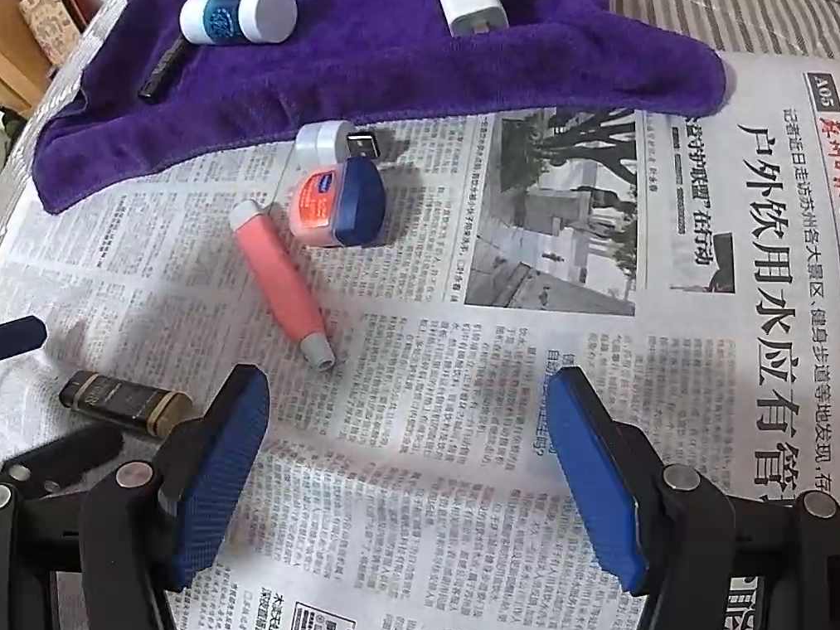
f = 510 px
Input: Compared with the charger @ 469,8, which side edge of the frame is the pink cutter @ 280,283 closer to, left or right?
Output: left
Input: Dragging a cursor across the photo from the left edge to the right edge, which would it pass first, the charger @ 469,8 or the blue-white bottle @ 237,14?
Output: the blue-white bottle
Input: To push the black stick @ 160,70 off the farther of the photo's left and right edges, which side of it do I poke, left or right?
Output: left
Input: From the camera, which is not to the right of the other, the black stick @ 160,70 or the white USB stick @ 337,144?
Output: the black stick
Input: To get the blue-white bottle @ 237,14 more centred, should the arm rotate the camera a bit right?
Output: no
